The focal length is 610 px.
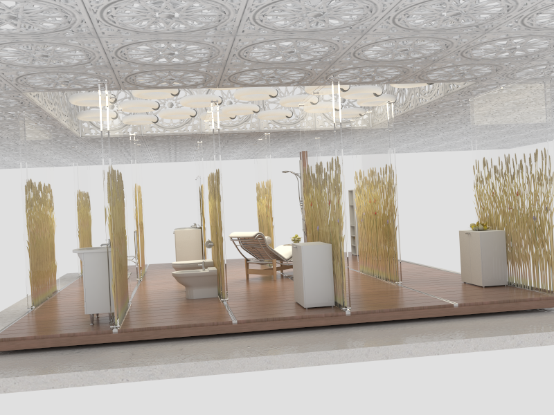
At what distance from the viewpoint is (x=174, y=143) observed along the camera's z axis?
47.2ft

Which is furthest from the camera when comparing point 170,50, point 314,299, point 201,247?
point 201,247

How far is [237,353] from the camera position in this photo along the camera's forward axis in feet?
19.0

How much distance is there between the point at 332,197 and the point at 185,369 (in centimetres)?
260

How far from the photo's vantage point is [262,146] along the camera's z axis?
12234 millimetres

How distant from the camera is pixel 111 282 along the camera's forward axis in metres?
6.45

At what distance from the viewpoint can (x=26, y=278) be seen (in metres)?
7.94

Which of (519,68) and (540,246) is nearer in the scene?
(540,246)

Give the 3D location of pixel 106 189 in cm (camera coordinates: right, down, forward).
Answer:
(-181, -19, 649)

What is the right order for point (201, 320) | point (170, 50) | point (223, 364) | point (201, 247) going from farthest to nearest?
point (201, 247) > point (201, 320) > point (170, 50) > point (223, 364)

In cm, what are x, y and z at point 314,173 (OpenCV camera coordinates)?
(47, -43, 785)

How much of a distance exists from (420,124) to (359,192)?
3755 mm

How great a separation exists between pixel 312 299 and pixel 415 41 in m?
3.03

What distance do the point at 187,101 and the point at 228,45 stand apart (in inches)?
171

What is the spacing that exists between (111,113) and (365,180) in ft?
14.8

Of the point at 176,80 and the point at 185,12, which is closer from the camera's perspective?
the point at 185,12

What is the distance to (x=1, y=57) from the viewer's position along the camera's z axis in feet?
19.4

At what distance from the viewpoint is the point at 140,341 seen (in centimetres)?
651

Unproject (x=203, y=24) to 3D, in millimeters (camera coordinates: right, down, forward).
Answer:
(-631, -1580, 5276)

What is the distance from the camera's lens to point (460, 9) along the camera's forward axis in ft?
17.2

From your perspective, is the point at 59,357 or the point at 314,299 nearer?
the point at 59,357

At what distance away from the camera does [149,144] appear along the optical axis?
14.3 m

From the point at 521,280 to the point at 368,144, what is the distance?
10.2 feet
